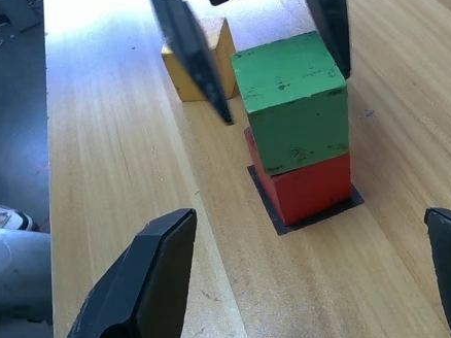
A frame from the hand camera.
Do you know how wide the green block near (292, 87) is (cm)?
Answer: approximately 3.9 cm
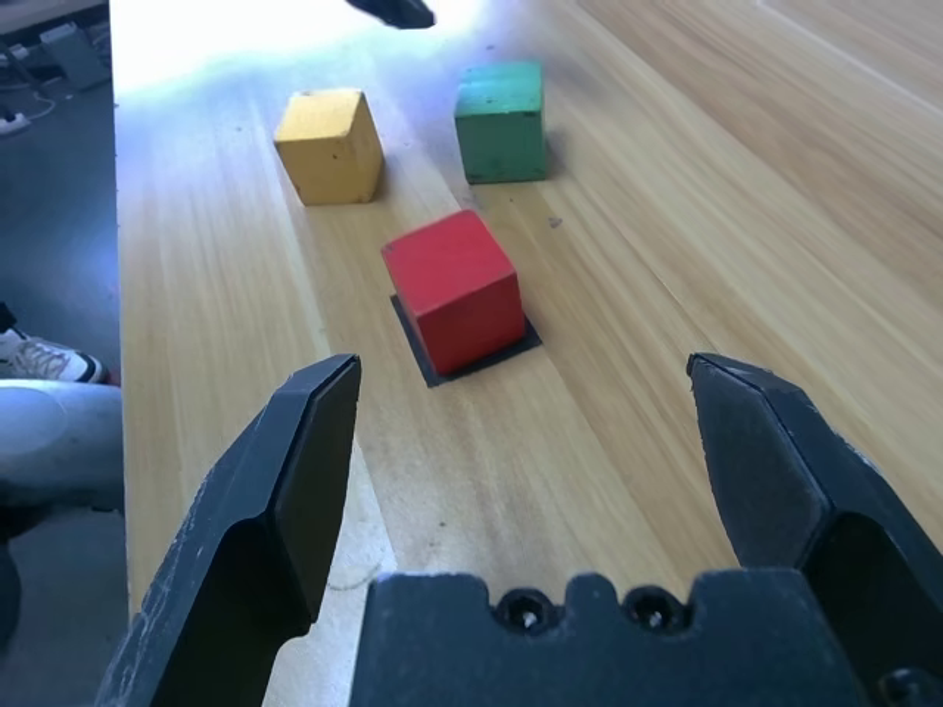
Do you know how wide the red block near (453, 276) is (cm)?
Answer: approximately 4.1 cm
